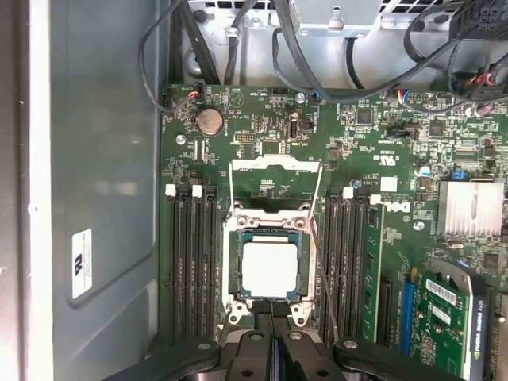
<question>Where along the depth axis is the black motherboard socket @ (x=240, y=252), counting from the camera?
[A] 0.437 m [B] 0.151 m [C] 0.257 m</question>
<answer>C</answer>
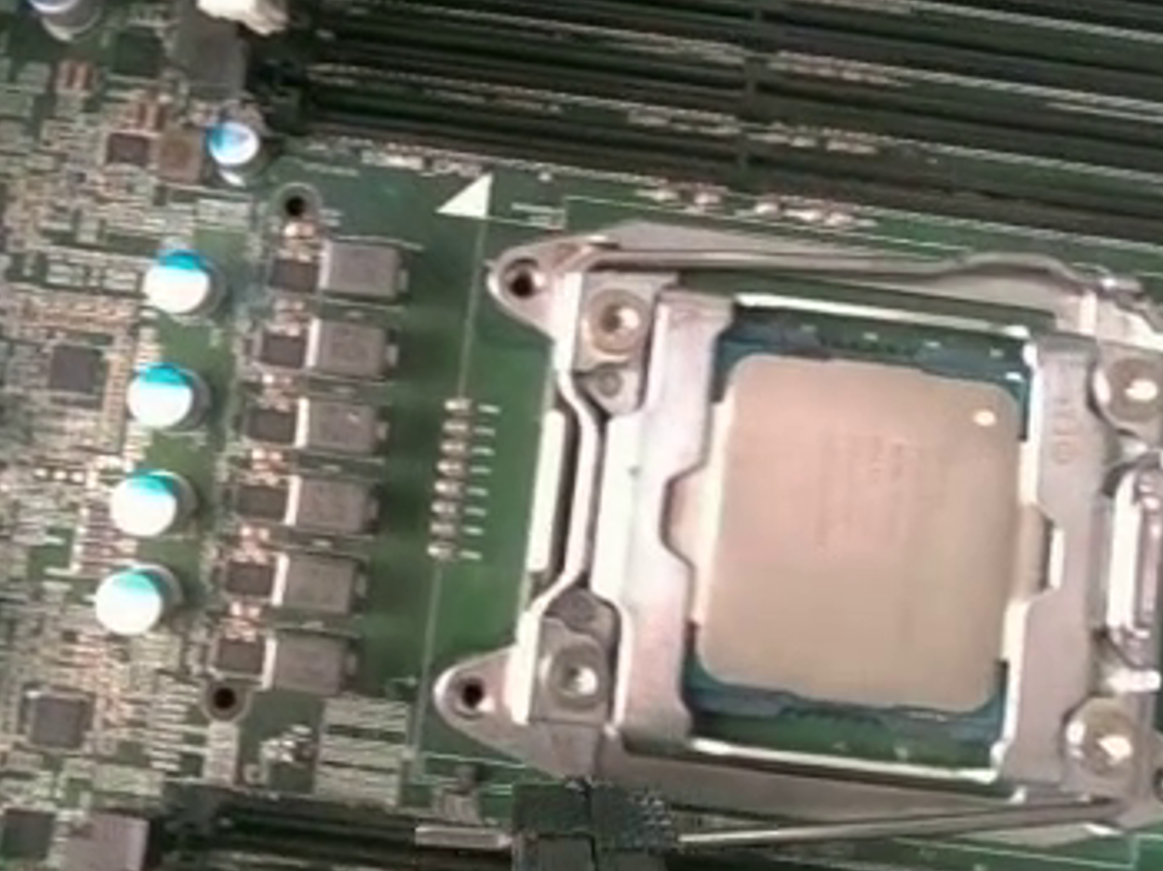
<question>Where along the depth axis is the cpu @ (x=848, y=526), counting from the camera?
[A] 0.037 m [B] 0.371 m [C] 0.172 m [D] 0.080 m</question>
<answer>C</answer>
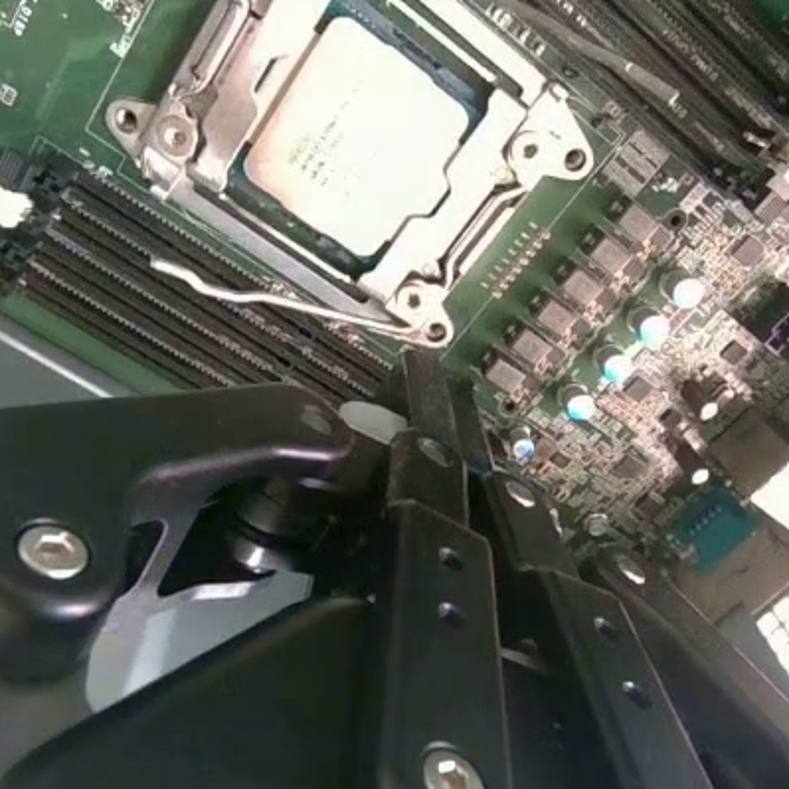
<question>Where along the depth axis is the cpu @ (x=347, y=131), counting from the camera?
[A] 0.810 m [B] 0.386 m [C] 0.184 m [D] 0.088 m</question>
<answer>C</answer>
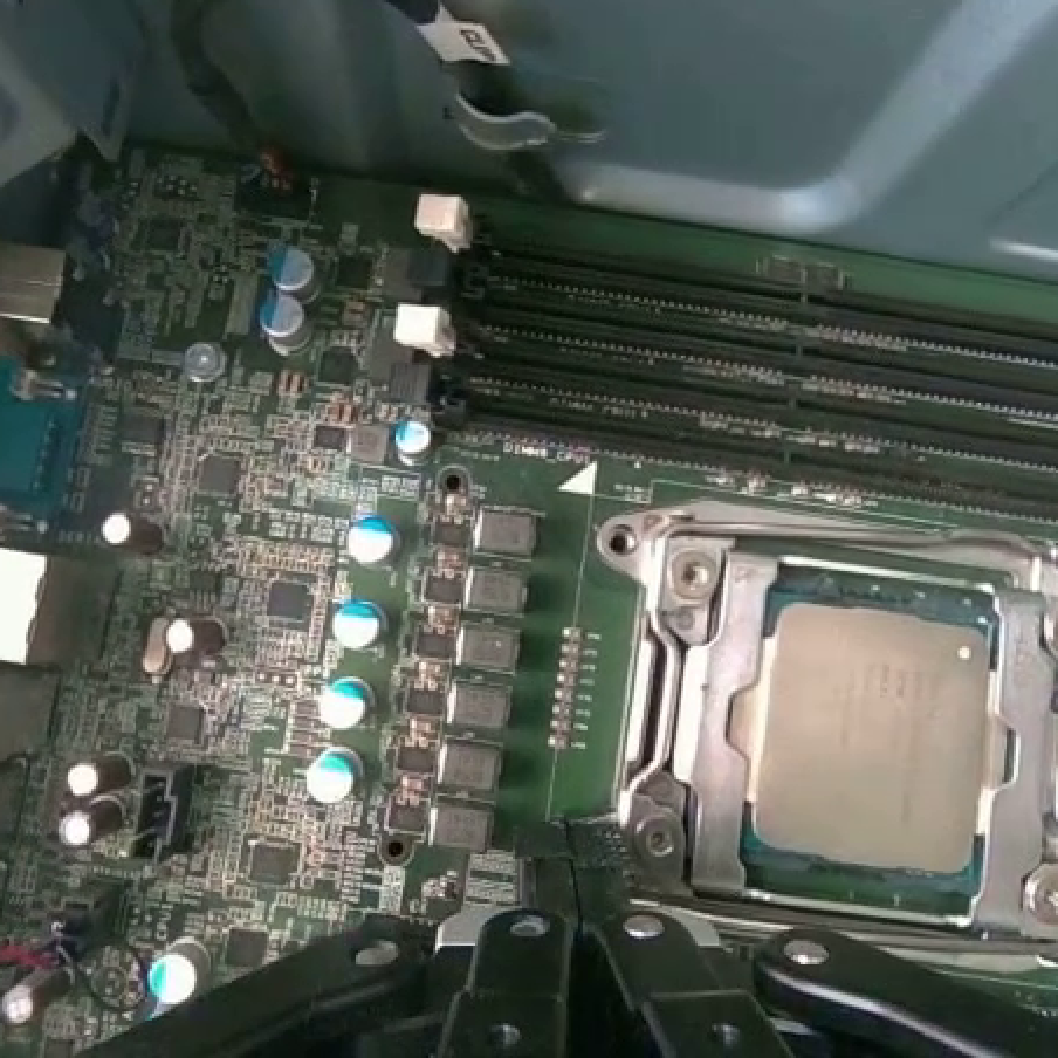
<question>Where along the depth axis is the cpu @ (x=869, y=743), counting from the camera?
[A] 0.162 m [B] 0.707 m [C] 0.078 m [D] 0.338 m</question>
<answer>A</answer>
